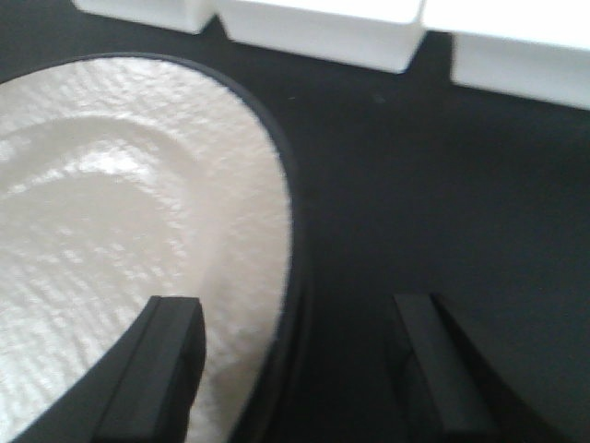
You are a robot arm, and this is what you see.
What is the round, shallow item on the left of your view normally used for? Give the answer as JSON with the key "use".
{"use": "serving food"}
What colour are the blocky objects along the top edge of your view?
White
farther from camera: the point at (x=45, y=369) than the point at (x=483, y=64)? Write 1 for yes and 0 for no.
0
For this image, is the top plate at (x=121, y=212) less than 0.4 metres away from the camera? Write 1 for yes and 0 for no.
1
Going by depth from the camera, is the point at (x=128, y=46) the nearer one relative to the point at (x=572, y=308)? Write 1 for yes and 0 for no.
0
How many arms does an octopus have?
An octopus has eight arms.
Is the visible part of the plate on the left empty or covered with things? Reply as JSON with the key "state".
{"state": "empty"}
